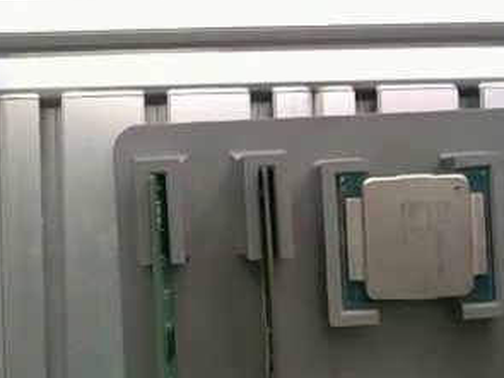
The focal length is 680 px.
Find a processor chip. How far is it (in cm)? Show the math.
Location: (417, 216)
Edge pixels: (417, 174), (421, 297)
Apparent size = √((421 - 417)² + (297 - 174)²) = 123 px
Actual size ≈ 4.3 cm
Depth = focal length × actual size / apparent size = 680 × 4.3 / 123 = 23.8 cm
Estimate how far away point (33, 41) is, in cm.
25.6
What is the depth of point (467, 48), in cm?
25.7
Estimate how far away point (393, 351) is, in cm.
24.4
